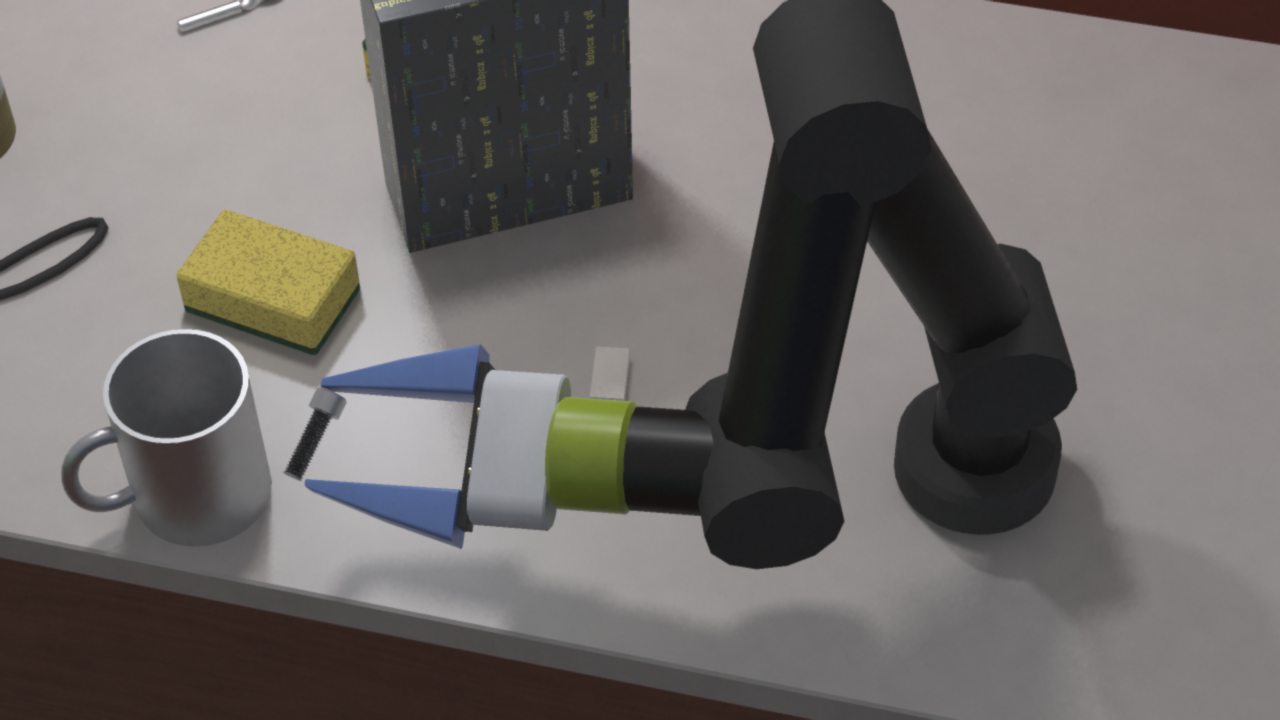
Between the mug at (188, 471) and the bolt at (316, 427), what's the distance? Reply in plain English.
The bolt at (316, 427) lies at a distance from the mug at (188, 471) of about 0.09 m.

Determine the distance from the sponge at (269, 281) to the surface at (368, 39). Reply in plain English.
The distance of the sponge at (269, 281) from the surface at (368, 39) is about 0.16 m.

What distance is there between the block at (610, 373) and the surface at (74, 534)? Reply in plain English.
The real-world distance between the block at (610, 373) and the surface at (74, 534) is approximately 0.34 m.

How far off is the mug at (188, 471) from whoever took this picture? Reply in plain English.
The mug at (188, 471) lies at roughly 1.38 m from the camera.

